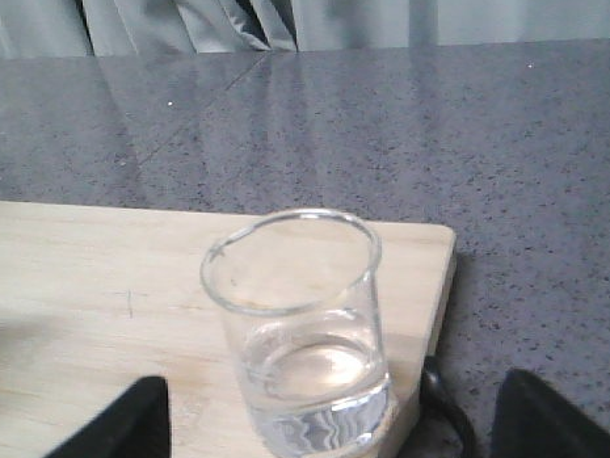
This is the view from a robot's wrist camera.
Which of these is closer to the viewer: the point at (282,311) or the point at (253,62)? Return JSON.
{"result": "point at (282,311)"}
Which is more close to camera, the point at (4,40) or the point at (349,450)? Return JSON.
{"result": "point at (349,450)"}
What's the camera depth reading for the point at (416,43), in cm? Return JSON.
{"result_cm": 59.5}
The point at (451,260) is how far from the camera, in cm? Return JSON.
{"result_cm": 26.5}
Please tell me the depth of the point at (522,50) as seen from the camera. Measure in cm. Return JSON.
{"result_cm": 52.7}
